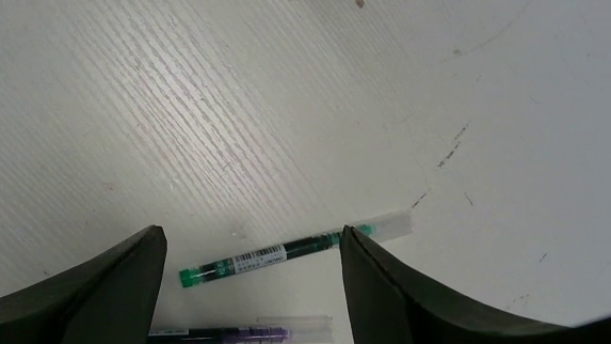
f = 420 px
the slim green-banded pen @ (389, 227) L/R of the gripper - Right.
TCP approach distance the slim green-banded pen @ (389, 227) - 6.5 centimetres.
